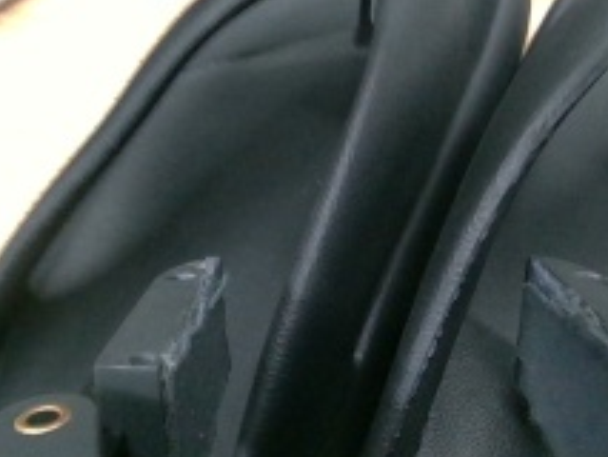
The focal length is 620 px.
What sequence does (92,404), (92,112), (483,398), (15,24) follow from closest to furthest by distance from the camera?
(92,404), (483,398), (92,112), (15,24)

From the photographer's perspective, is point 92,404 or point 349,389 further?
point 349,389

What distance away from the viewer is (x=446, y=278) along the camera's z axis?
87 mm

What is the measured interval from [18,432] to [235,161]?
0.12m

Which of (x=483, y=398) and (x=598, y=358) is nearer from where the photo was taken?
(x=598, y=358)

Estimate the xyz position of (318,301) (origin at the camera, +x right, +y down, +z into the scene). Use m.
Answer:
(0.002, 0.012, 0.098)

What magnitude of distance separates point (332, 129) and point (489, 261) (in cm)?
6.2

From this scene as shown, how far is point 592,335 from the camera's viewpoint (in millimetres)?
78

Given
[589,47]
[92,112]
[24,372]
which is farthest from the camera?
[92,112]

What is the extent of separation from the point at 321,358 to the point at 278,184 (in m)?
0.08

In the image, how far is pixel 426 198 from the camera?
4.90 inches

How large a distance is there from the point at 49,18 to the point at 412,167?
22.7 cm

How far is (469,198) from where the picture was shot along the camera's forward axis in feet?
0.30

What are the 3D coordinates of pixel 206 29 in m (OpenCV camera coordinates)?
(-0.031, -0.063, 0.203)

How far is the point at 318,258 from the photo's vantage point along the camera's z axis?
9.4cm

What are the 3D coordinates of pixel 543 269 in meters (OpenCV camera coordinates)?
(0.037, 0.006, 0.094)

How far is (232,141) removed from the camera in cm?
18.6

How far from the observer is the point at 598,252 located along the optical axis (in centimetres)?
13.3

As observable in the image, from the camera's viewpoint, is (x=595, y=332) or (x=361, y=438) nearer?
(x=595, y=332)

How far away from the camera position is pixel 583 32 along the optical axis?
9.6cm

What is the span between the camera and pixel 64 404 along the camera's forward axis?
0.07m

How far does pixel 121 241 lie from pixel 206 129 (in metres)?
0.04

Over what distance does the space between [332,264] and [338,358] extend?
2.3cm
